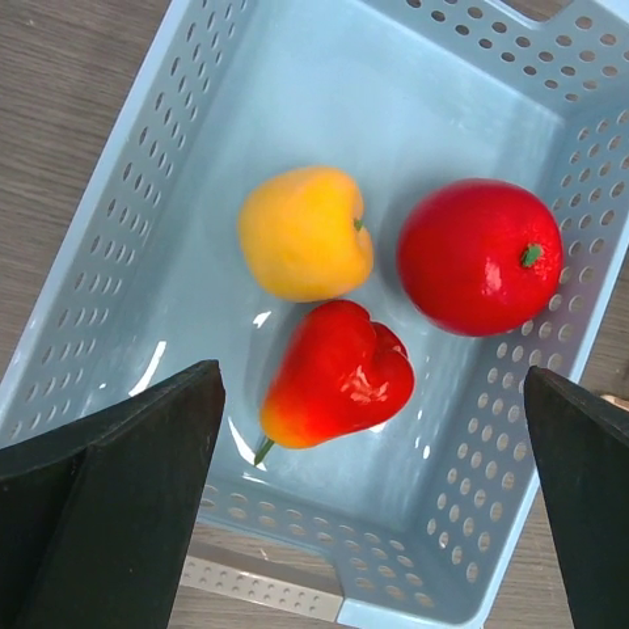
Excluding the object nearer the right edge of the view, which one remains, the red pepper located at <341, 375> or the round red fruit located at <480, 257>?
the red pepper

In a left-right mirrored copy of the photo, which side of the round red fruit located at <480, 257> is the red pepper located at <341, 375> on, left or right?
right

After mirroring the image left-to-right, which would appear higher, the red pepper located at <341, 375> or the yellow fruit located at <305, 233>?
the yellow fruit

